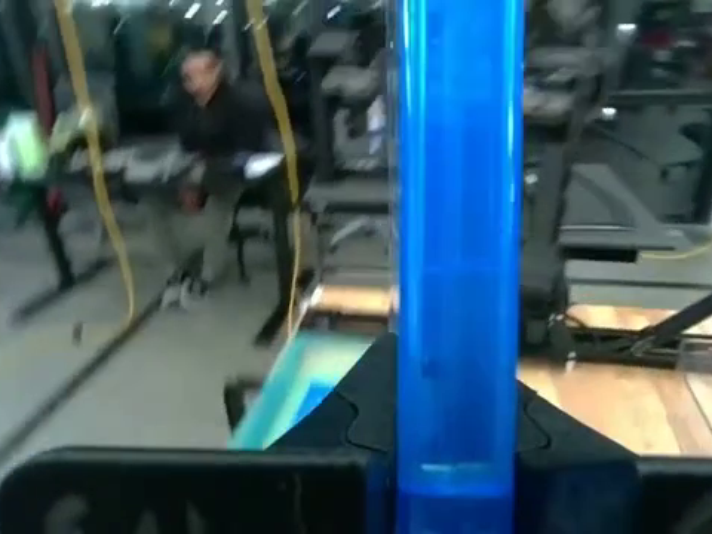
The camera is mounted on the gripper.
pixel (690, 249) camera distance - 9.7 ft
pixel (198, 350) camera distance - 7.3 ft
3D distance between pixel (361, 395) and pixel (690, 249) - 11.7 ft
